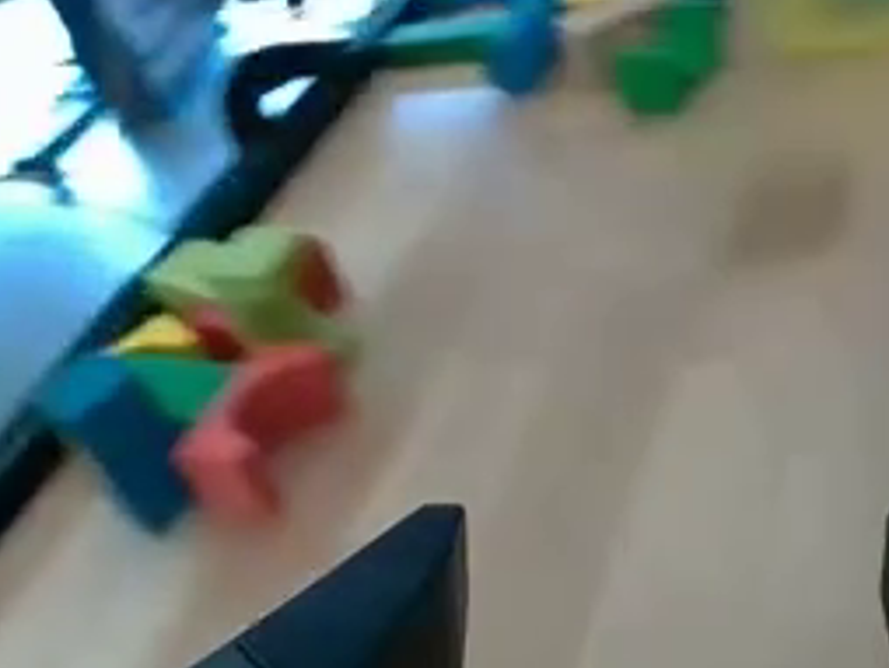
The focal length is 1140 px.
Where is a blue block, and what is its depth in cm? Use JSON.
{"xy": [92, 400], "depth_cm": 38.0}
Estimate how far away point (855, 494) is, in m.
0.344
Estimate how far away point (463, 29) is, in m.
0.640
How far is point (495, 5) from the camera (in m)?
0.678
